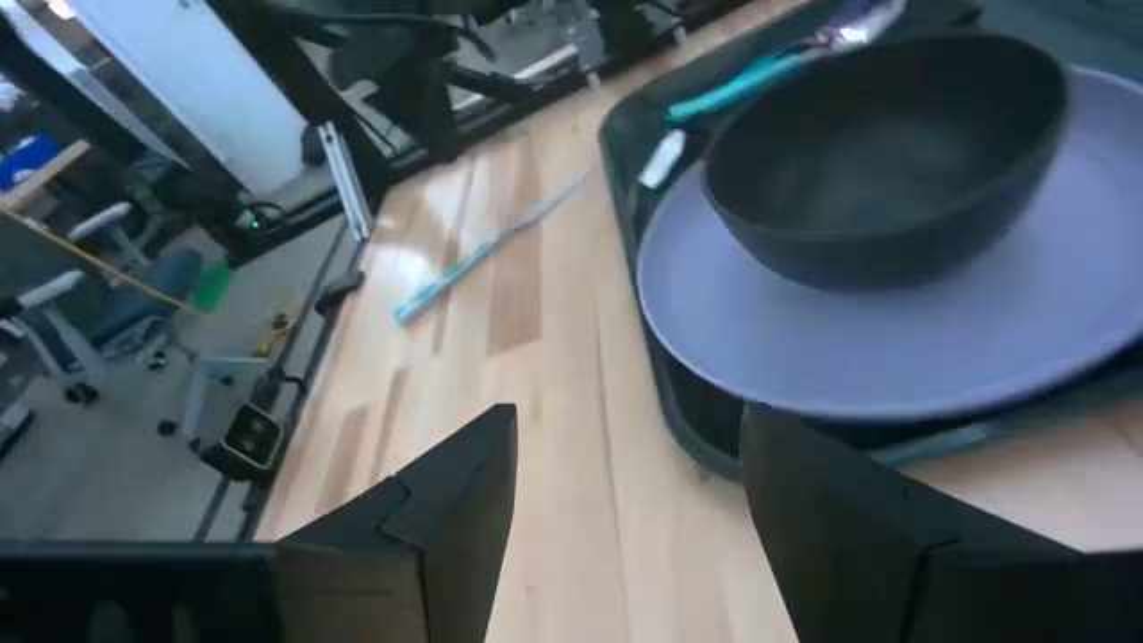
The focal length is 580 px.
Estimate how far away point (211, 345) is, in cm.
277.1
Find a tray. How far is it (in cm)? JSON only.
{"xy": [700, 409], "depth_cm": 28.8}
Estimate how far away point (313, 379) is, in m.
0.519
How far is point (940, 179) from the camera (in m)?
0.297
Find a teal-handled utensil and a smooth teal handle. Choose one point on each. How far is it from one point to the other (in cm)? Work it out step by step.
Teal-handled utensil: at (431, 292), depth ≈ 51.7 cm
Smooth teal handle: at (724, 91), depth ≈ 50.2 cm
Difference across the image ≈ 30.9 cm
Depth difference = 51.7 − 50.2 = 1.5 cm
Total distance = √(difference across the image² + depth difference²) = √(30.9² + 1.5²) = 30.9 cm
